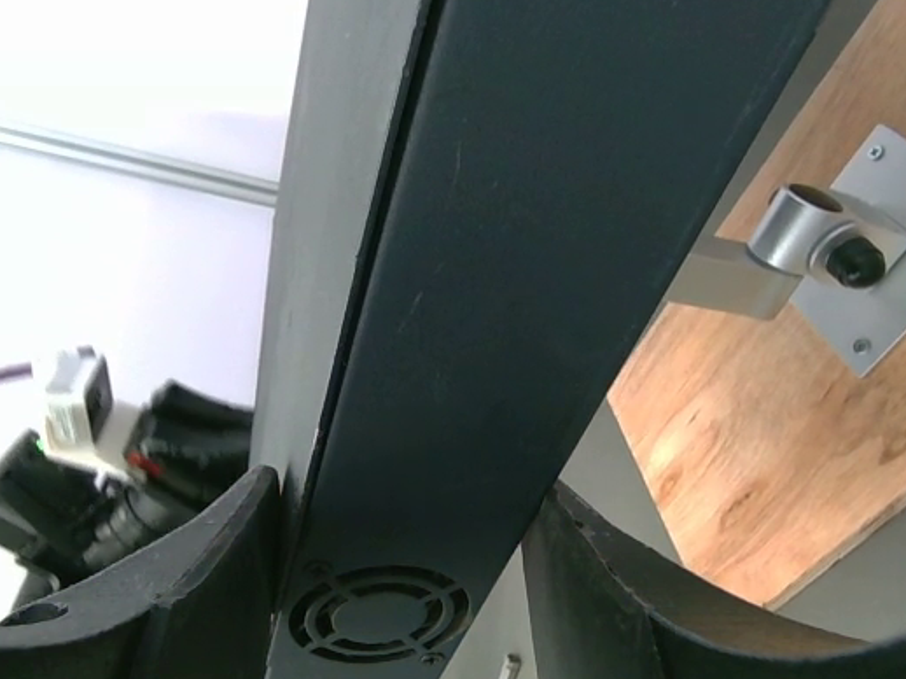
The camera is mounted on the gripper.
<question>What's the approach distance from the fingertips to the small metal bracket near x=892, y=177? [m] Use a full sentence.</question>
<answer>Along where the gripper points, the separation between its tips and the small metal bracket near x=892, y=177 is 0.228m.</answer>
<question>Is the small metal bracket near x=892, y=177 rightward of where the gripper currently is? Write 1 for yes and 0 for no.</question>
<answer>1</answer>
